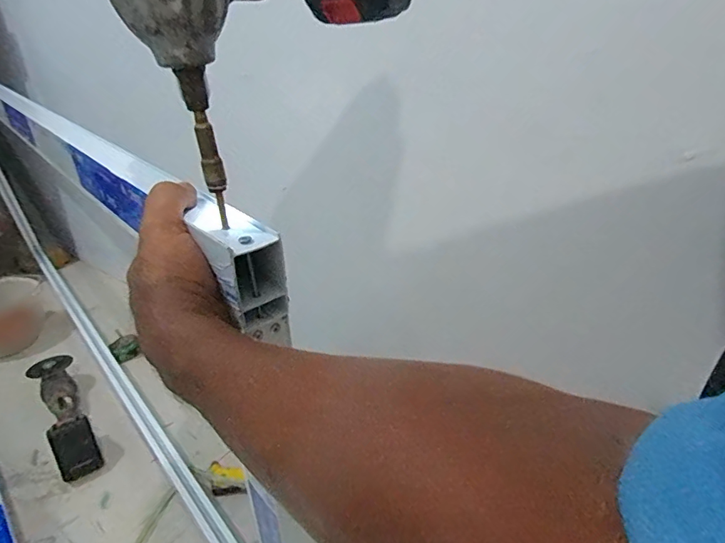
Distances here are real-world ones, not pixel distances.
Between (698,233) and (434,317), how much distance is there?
40.5 cm

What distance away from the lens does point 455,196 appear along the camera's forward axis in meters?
0.803

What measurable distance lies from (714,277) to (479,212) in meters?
0.336

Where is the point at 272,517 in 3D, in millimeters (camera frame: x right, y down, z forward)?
(-77, 211, 391)

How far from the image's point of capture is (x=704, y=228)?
1.976 feet

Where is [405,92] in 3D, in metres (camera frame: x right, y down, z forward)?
(0.075, -0.314, 0.801)

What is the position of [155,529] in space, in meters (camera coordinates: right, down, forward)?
(-0.384, 0.479, 0.845)

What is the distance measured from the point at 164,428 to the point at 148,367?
0.806 feet

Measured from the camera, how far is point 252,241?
28.1 centimetres

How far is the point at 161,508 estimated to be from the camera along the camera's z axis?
2.910 feet

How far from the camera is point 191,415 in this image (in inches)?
44.41

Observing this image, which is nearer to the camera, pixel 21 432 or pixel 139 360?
pixel 21 432

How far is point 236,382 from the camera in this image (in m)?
0.214

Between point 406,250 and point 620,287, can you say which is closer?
point 620,287

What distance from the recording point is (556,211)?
2.281 feet

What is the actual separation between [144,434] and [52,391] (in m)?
0.266

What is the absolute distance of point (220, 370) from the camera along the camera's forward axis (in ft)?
0.718

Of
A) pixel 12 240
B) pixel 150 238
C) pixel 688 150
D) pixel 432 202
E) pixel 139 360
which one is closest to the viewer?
pixel 150 238

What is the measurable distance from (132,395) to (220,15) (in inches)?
45.70

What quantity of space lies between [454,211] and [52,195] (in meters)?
1.671

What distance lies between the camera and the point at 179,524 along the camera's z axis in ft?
2.834

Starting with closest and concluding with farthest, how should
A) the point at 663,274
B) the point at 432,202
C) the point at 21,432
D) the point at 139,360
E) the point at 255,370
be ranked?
the point at 255,370, the point at 663,274, the point at 432,202, the point at 21,432, the point at 139,360

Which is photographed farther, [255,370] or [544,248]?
[544,248]
